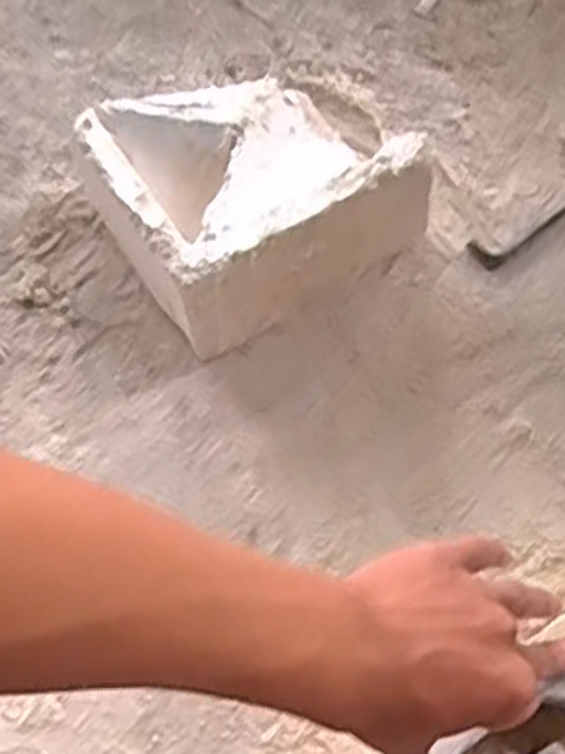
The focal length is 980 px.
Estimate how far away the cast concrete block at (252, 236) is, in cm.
70.4
